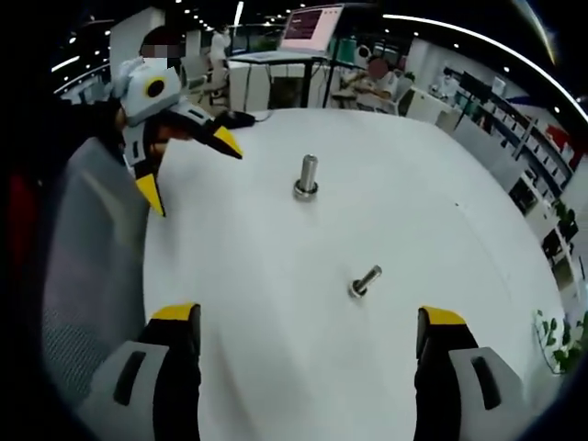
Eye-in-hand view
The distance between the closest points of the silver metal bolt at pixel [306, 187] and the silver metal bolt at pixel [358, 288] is 5.1 in.
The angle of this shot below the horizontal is 51 deg.
